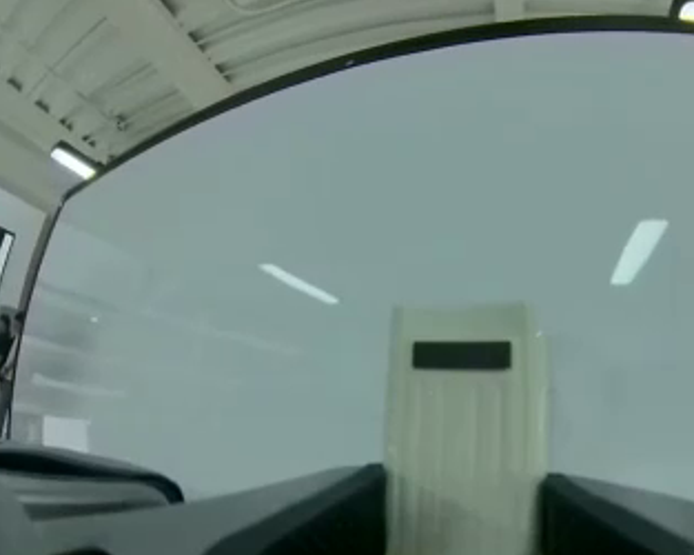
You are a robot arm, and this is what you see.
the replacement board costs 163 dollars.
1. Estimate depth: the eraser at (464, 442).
9.2cm
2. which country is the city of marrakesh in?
morocco
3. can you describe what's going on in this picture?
a gripper with dark fingers is holding a pale ribbed object in front of a big, glossy whiteboard-like surface. the surface has a dark frame and shows reflections of lights. above it there's a light-coloured ceiling with beams and bright light fixtures.
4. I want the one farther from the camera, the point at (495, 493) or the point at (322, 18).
The point at (322, 18)
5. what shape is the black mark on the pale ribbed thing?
a wide rectangle
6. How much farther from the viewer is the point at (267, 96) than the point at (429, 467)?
20.3cm
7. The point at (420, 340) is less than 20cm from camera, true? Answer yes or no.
Yes
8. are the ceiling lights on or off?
they're on
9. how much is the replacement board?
it costs 163 dollars.
